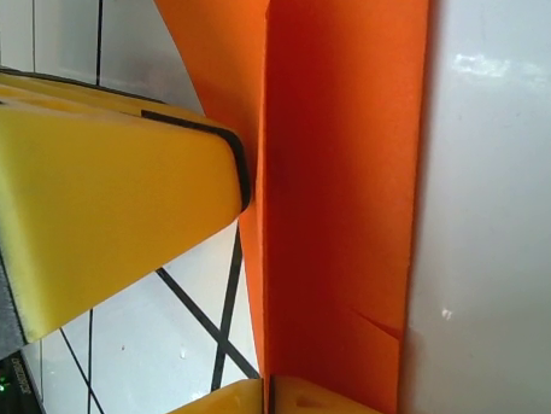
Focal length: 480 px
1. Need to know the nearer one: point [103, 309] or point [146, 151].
point [146, 151]
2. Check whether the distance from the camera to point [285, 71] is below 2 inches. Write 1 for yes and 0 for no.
0
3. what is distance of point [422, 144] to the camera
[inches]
2.7 inches
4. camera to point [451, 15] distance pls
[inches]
2.5 inches
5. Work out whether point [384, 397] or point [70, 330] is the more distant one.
point [70, 330]
